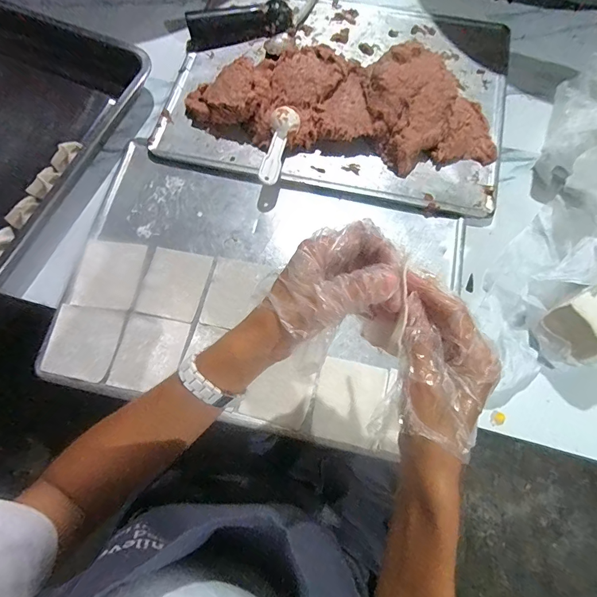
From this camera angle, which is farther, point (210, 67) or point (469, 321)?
point (210, 67)

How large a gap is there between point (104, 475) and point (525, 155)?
592 millimetres

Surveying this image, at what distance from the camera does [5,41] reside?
55.8 cm

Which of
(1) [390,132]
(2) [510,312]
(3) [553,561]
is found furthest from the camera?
(3) [553,561]

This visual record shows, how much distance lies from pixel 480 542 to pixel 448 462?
96.8cm

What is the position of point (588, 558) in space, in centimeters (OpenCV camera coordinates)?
(72.3, 64.9, 93.0)

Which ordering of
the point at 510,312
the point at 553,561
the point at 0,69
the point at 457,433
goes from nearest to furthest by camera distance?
the point at 457,433 → the point at 510,312 → the point at 0,69 → the point at 553,561

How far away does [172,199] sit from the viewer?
49.4cm

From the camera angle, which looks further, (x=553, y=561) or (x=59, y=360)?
(x=553, y=561)

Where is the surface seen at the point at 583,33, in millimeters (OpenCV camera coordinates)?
(420, -391, 548)

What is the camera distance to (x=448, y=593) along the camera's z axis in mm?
256

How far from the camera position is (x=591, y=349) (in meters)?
0.36

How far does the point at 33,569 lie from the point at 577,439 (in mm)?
481

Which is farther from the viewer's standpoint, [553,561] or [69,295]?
[553,561]

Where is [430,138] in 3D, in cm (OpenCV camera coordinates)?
(16.8, -20.3, 47.3)

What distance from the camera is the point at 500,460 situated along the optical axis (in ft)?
3.35

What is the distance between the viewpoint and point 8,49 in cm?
55.2

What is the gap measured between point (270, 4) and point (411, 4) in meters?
0.22

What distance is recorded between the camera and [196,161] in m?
0.50

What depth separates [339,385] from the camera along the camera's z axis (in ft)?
1.34

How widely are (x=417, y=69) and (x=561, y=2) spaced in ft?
1.06

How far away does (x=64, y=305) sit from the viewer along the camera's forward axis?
17.42 inches

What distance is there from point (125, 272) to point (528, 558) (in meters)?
1.18
